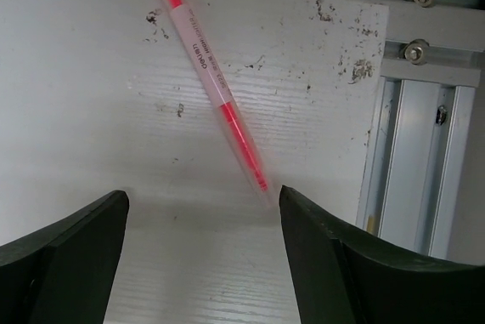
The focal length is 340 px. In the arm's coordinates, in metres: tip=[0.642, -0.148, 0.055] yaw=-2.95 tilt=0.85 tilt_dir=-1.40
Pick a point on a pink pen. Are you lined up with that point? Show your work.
Pink pen: at (185, 22)
Spot straight below the gripper: (203, 191)
Error right in the picture ≈ -0.008 m
Error up in the picture ≈ 0.081 m
Picture right, in the arm's axes = (cos(yaw), sin(yaw)) = (cos(-2.95), sin(-2.95)) = (-0.982, -0.190)
Picture up, in the arm's axes = (-sin(yaw), cos(yaw)) = (0.190, -0.982)
Move = error right × picture right + error up × picture up = -0.008 × (-0.982, -0.190) + 0.081 × (0.190, -0.982) = (0.023, -0.078) m
Target = tip + move = (0.642, -0.148) + (0.023, -0.078) = (0.665, -0.226) m
Length of the move = √(0.023² + (-0.078)²) = 0.081 m
Lined up (within 0.02 m)? 0.081 ≥ 0.02, so no
